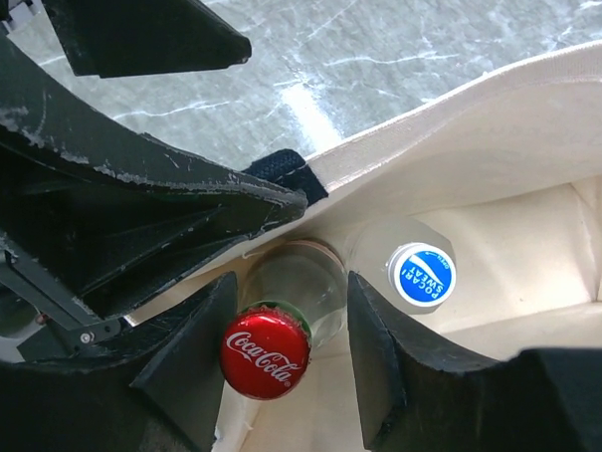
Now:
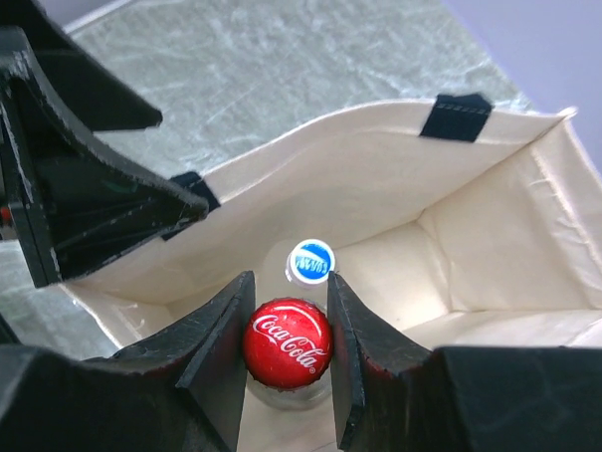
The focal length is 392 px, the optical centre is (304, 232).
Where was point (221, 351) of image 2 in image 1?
on the gripper
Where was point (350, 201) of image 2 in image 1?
[496, 165]
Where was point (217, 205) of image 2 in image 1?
[323, 195]
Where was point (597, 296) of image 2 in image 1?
out of view
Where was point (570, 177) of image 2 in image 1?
out of view
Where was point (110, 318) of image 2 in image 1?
hidden
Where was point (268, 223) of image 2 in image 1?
[382, 192]
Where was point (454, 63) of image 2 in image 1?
out of view
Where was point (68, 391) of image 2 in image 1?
on the gripper
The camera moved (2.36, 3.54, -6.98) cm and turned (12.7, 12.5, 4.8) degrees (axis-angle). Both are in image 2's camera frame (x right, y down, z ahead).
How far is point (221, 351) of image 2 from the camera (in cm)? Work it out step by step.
Same point in image 1: it moves with the camera, so can't triangulate
Depth by eye ≈ 7.5 cm
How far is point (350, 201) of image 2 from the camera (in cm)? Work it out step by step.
Same point in image 1: (496, 165)
Lens distortion: small
Without the rotation = (496, 165) rotated by (-12.7, -12.5, -4.8) degrees = (394, 243)
Parallax in x = 394 − 350 = 44 px
Pixels from centre = 394 − 304 = 90 px
Depth = (focal length × move right − pixels from centre × move ahead) / parallax = (392 × 2.36 − 90 × (-6.98)) / 44 = (925.12 − (-628.2)) / 44 = 1553.32 / 44 = 35.3 cm
